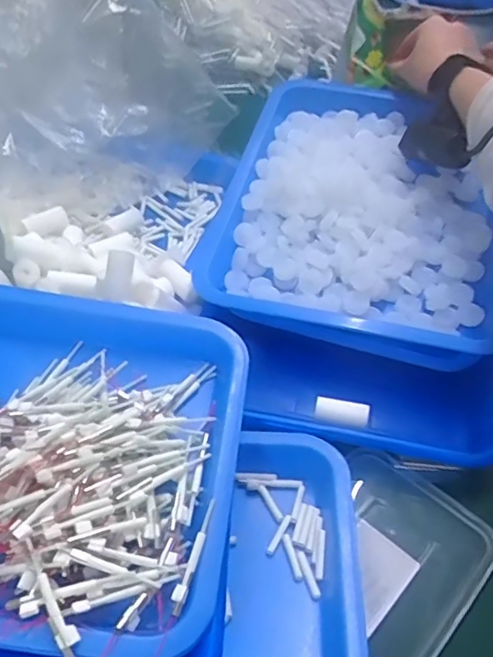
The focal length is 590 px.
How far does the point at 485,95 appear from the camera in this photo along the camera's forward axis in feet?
1.53

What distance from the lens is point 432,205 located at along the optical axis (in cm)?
55.8

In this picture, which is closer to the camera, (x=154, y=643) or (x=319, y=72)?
(x=154, y=643)

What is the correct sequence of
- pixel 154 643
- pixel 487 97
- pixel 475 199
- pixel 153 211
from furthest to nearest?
pixel 153 211 → pixel 475 199 → pixel 487 97 → pixel 154 643

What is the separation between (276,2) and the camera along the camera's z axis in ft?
3.10

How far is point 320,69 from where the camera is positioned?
0.89 meters

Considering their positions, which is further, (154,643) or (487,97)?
(487,97)

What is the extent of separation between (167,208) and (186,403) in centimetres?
30.8

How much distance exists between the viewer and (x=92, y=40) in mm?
580

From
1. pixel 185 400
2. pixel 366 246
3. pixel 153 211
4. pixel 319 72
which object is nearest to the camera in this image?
pixel 185 400

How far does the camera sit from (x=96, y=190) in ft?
2.08

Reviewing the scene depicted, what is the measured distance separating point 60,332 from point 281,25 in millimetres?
701

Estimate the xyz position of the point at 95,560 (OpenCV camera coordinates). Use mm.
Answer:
(-81, 124, 311)

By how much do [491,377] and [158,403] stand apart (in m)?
0.25

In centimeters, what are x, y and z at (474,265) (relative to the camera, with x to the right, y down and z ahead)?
(19.7, -5.4, 51.7)

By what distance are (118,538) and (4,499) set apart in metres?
0.07

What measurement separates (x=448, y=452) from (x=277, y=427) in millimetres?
121

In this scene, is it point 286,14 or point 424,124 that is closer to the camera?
point 424,124

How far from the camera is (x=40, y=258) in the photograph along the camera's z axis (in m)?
0.48

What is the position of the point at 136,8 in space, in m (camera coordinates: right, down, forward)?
(-0.099, -0.285, 0.541)

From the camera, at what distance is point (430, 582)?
370mm

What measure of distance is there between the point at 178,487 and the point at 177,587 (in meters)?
0.06

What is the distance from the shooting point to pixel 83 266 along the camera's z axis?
1.679ft
